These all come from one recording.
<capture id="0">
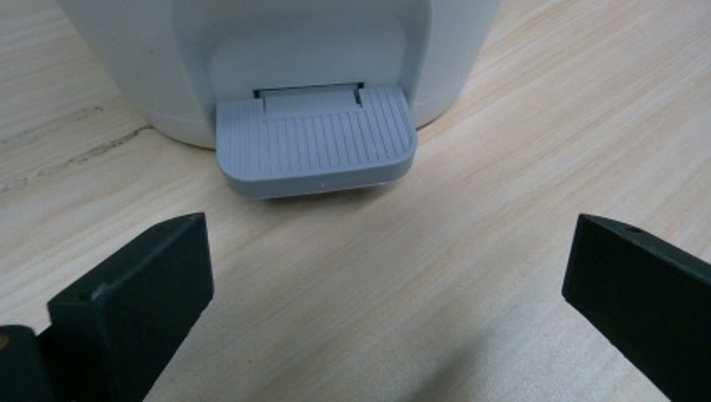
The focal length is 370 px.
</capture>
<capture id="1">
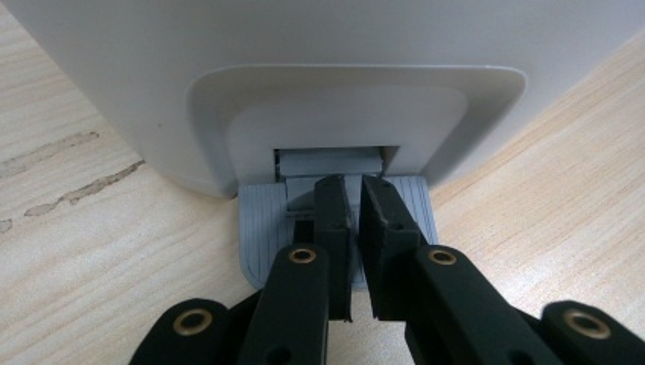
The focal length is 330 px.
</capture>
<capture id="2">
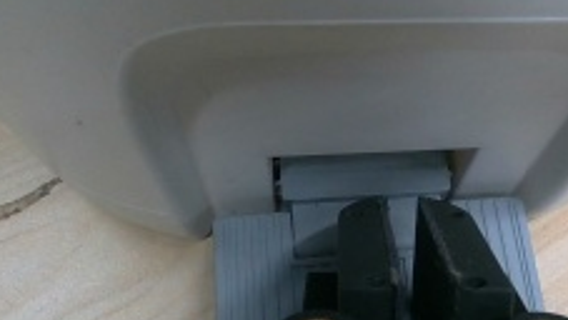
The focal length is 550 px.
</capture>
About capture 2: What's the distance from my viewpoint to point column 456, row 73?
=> Maybe 3 in.
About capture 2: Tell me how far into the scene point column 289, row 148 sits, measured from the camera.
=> I'd estimate 4 in.
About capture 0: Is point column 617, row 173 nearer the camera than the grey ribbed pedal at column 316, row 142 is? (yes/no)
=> No
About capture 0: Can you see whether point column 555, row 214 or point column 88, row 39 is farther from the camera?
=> Point column 555, row 214 is the farther one.
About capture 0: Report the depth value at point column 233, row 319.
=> Looks like 5 in.
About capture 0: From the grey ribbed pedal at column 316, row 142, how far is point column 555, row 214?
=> roughly 4 in
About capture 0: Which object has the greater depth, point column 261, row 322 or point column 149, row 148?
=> Point column 149, row 148.
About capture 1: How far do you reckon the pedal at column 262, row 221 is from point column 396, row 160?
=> Estimated: 2 in.
